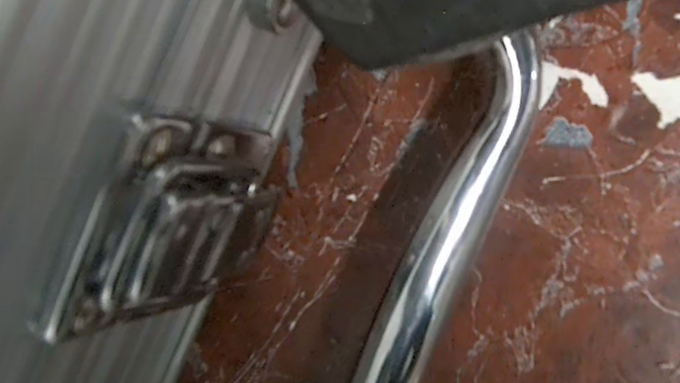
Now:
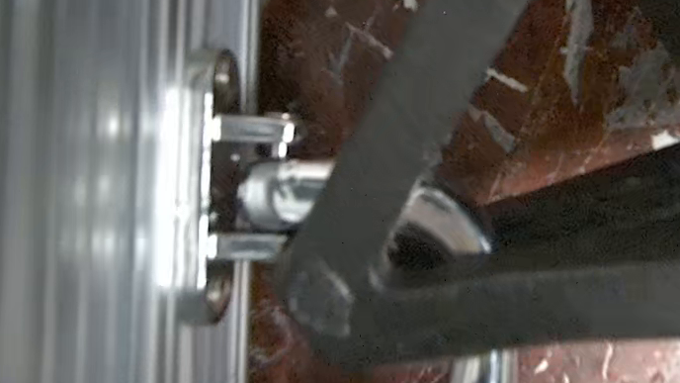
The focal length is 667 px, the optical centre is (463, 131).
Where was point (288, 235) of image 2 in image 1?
moved
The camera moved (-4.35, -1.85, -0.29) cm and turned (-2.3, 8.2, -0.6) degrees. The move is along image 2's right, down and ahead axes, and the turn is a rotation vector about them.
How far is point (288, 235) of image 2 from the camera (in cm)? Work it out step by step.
Same point in image 1: it moved, so can't triangulate
Depth ≈ 8.7 cm
